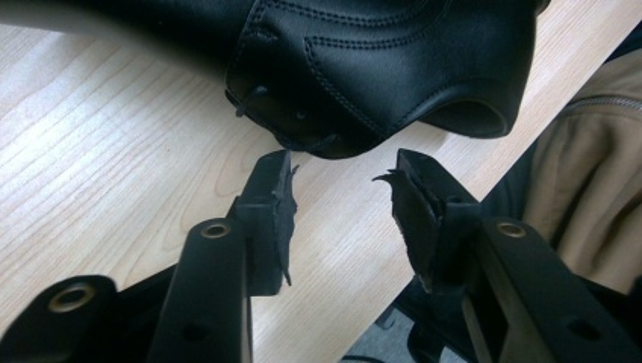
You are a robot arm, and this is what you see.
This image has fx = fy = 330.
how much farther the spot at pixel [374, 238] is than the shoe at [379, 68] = 9.7 centimeters.
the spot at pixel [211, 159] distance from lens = 19.8 centimeters.
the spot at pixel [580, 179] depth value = 25.9 centimeters.
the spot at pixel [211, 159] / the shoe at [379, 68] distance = 12.1 centimeters.
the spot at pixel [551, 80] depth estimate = 23.4 centimeters.
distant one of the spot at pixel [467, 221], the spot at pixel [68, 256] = The spot at pixel [68, 256].
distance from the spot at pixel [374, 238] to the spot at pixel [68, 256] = 18.1 centimeters.
